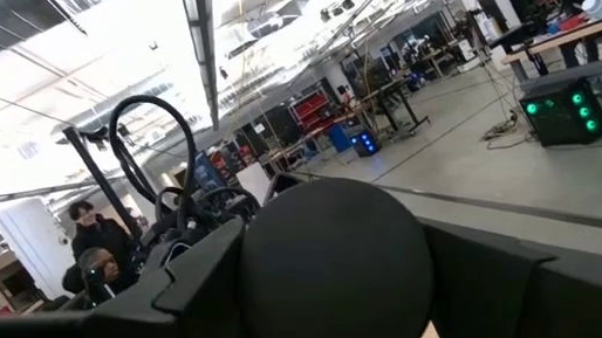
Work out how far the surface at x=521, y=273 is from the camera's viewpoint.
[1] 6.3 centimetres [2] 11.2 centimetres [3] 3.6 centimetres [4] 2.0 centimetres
1
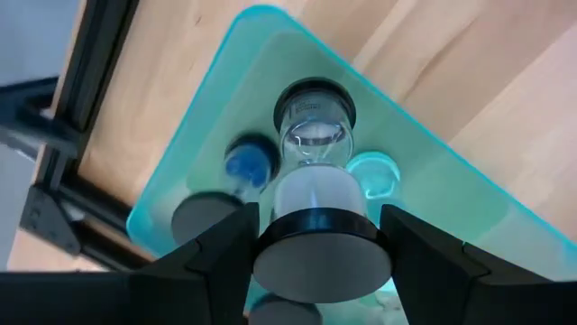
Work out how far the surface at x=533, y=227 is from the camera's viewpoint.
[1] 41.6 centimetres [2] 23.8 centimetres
2
